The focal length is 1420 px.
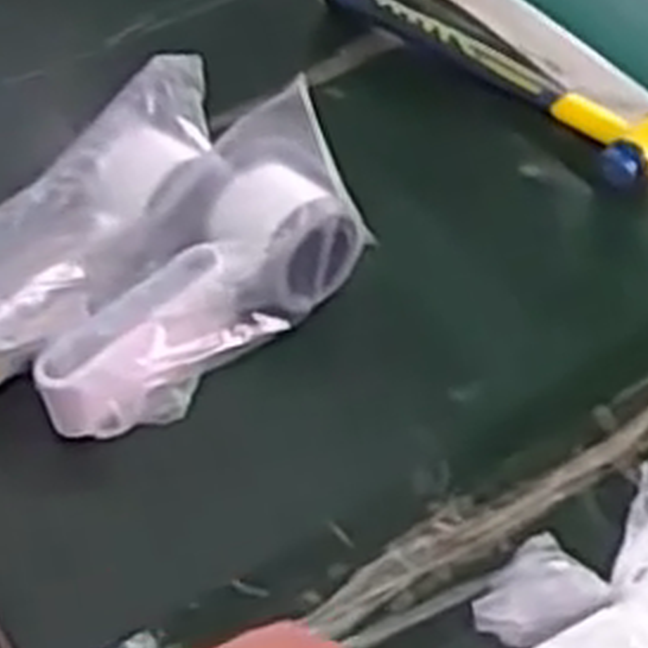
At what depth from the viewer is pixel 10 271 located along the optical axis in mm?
656

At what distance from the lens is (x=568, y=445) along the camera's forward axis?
24.80 inches

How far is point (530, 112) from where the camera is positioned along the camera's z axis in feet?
2.528

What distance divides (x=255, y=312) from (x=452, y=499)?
0.127 metres

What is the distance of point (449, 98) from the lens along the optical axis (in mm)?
792

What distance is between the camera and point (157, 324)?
633 millimetres

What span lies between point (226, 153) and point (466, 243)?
135 millimetres

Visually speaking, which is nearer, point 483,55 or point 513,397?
point 513,397

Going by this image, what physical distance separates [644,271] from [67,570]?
31.0 centimetres

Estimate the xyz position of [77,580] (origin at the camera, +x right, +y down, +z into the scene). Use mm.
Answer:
(-104, 108, 613)

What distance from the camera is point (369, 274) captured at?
28.18 inches

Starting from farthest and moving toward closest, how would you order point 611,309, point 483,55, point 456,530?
1. point 483,55
2. point 611,309
3. point 456,530

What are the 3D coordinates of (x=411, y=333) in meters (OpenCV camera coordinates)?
(0.043, 0.004, 0.689)

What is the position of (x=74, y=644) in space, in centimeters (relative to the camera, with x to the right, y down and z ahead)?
(-10.2, 13.1, 59.1)

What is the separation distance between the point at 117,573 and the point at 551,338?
9.03 inches

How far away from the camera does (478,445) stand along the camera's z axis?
635 millimetres

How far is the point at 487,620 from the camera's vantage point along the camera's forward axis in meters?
0.556

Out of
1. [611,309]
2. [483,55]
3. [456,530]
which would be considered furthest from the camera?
[483,55]

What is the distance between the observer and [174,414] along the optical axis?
65.1 centimetres

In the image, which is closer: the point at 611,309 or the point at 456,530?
the point at 456,530

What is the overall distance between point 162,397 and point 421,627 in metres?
0.160

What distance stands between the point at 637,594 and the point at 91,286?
0.931 ft
